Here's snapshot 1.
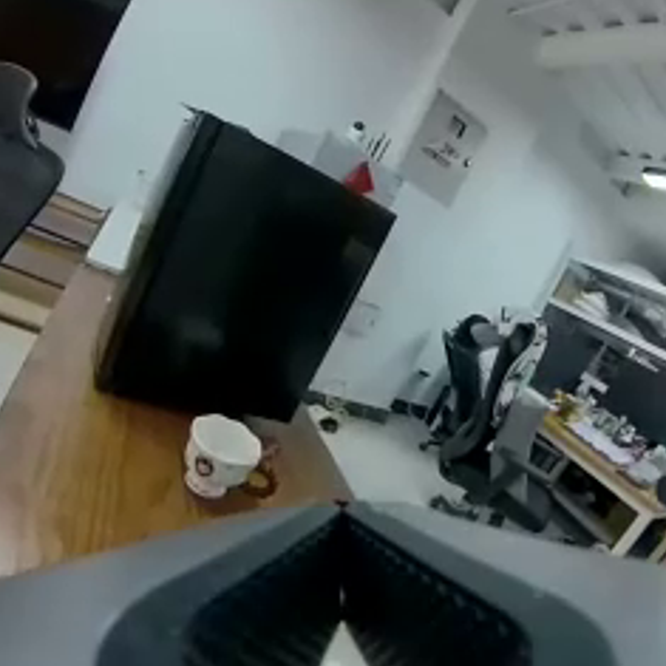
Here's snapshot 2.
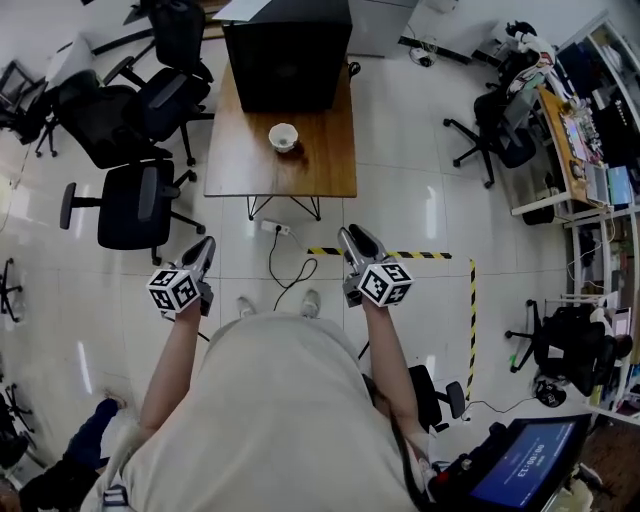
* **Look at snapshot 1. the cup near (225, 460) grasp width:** 10.8 cm.
